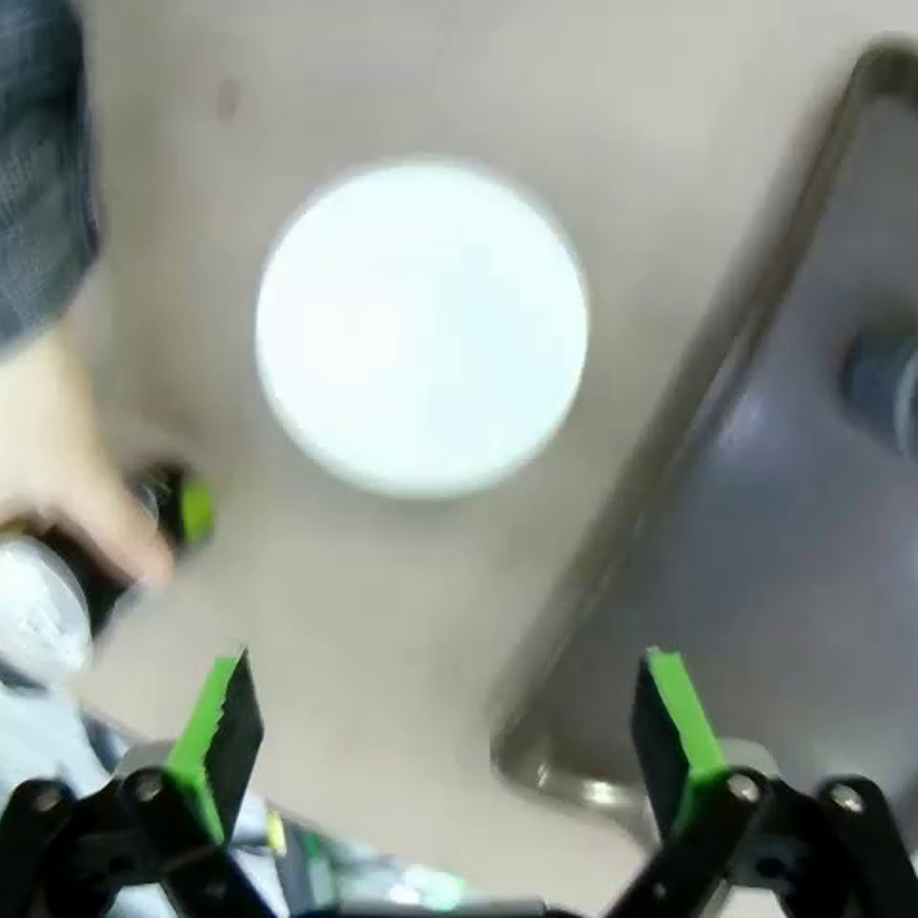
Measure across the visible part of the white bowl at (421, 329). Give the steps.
Actual span ≈ 11.3 cm
Opposite edges: (257, 328), (586, 328)
Apparent span = 586 - 257 = 329 px
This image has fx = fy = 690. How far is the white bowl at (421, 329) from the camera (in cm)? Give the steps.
Depth = focal length * actual span / apparent span = 690 * 11.3 / 329 = 23.7 cm
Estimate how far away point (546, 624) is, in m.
0.310
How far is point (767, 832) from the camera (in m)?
0.083
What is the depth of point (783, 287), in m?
0.248
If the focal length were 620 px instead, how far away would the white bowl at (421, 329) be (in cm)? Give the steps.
Depth = focal length * actual span / apparent span = 620 * 11.3 / 329 = 21.3 cm
